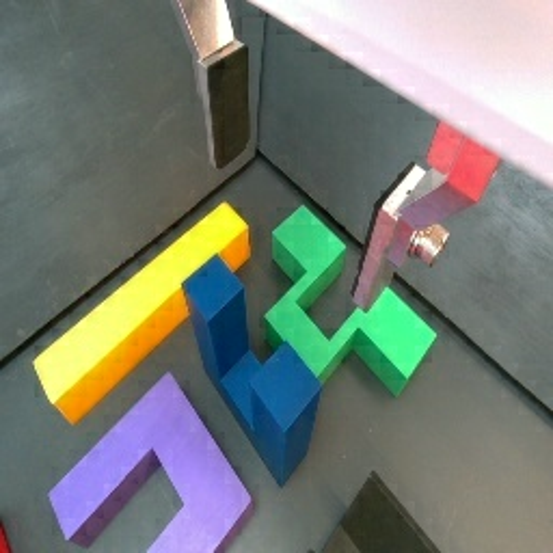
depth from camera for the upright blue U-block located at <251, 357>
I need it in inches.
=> 10.7 inches
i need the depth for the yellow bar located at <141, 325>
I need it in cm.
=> 28.6 centimetres
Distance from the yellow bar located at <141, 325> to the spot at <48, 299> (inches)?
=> 4.1 inches
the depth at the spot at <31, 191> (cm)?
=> 30.5 centimetres
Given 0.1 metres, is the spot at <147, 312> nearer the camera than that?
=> no
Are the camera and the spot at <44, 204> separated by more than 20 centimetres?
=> yes
